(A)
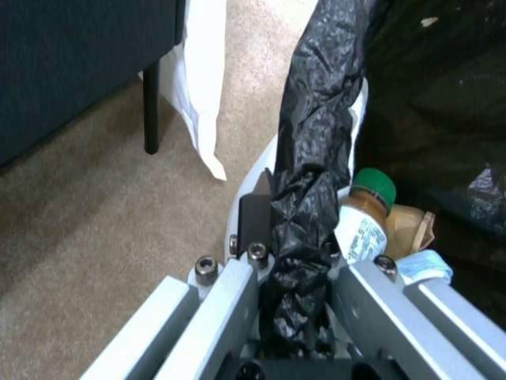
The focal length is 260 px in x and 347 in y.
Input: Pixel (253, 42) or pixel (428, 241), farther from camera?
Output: pixel (253, 42)
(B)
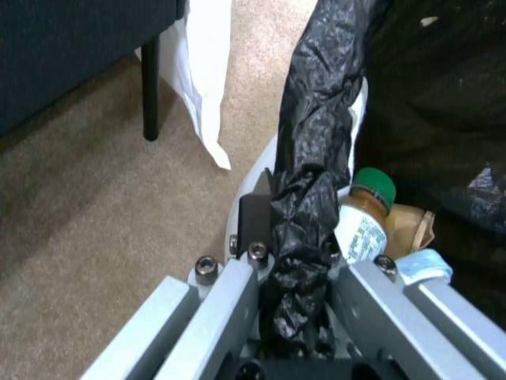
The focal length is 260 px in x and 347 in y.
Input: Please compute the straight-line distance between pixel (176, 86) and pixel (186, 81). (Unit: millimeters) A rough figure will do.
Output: 57
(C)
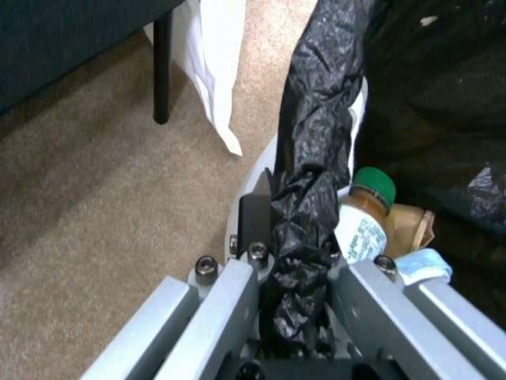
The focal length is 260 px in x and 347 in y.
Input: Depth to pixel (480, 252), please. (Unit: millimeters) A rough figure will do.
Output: 208
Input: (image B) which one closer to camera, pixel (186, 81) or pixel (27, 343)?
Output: pixel (27, 343)
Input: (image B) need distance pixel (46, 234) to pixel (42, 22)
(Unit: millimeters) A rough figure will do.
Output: 258
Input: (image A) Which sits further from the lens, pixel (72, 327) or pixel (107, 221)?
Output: pixel (107, 221)
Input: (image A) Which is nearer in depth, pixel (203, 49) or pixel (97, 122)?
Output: pixel (203, 49)
